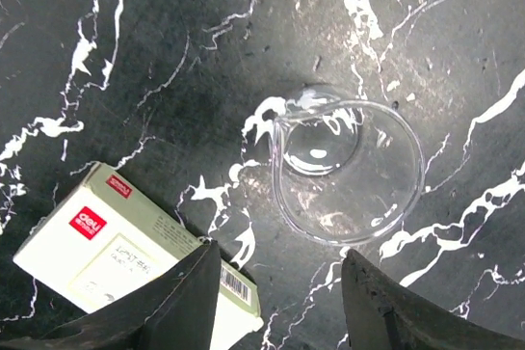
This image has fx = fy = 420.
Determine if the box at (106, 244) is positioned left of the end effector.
yes

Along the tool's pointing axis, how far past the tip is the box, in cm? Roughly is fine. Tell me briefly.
Roughly 3 centimetres.

